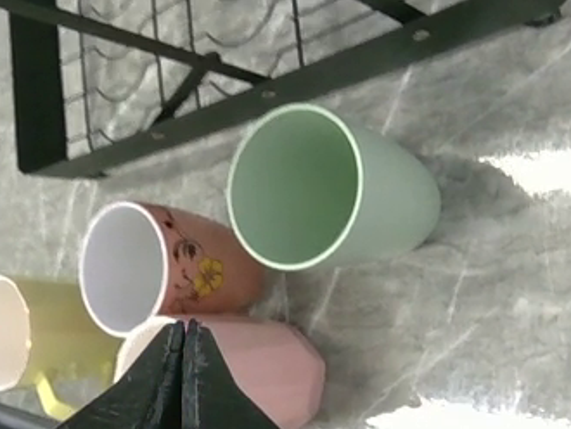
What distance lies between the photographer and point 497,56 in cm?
37.7

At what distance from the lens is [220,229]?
42.8cm

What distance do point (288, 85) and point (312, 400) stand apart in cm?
18.4

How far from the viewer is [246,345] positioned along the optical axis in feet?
1.17

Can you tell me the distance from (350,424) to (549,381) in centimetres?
12.0

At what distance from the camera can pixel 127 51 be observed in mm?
535

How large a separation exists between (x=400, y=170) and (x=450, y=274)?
80 mm

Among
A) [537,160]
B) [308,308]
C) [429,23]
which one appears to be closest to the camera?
[429,23]

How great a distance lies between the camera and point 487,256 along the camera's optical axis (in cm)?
37.1

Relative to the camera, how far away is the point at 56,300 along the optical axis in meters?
0.46

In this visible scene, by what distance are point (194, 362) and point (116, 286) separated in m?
0.33

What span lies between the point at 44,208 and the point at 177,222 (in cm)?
29.0

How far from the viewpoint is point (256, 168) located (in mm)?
348

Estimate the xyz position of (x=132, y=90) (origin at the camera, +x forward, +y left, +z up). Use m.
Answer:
(0.536, 0.122, 0.098)

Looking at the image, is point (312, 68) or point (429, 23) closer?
point (429, 23)

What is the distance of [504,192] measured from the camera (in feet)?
1.21

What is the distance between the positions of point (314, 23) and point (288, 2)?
0.03m

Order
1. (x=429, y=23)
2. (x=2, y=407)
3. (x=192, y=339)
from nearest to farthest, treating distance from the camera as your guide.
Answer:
(x=192, y=339) → (x=429, y=23) → (x=2, y=407)

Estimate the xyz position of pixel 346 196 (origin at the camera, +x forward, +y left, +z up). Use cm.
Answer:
(38.8, -3.3, 1.0)

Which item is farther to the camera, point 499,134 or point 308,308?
point 308,308

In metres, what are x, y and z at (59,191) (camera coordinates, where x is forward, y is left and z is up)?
(0.614, 0.209, 0.022)

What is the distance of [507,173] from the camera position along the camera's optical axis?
368 mm

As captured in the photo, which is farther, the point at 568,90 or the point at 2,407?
the point at 2,407
